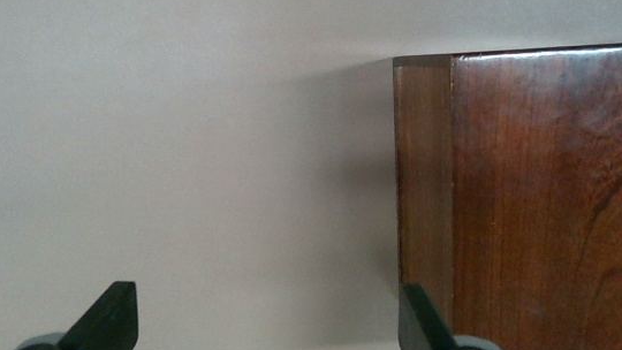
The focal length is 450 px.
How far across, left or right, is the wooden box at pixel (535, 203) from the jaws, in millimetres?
right: 223 mm
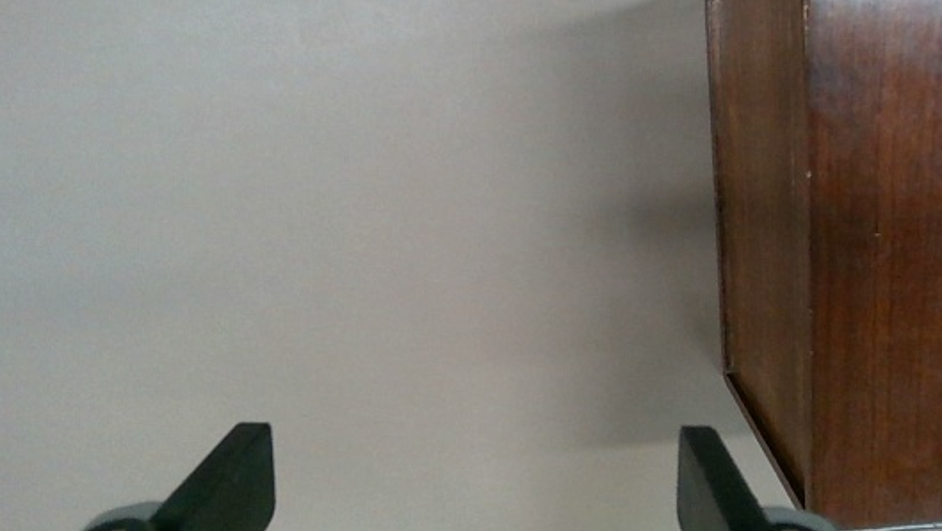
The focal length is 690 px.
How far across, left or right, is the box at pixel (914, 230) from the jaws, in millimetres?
right: 228 mm
